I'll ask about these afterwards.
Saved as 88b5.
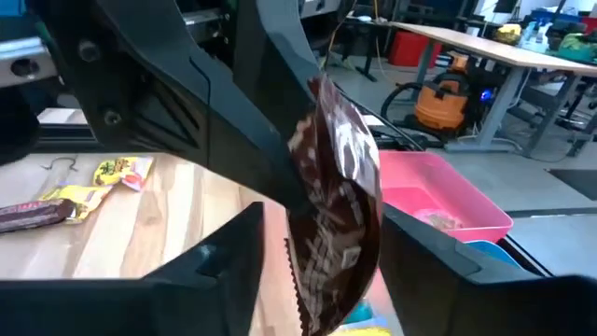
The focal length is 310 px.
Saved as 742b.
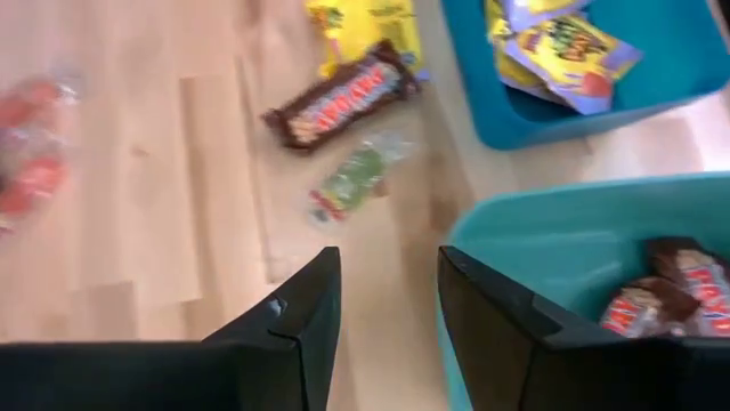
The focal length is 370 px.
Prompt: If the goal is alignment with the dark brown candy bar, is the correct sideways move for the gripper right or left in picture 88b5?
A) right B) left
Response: B) left

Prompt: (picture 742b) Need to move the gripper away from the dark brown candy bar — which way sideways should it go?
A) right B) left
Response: B) left

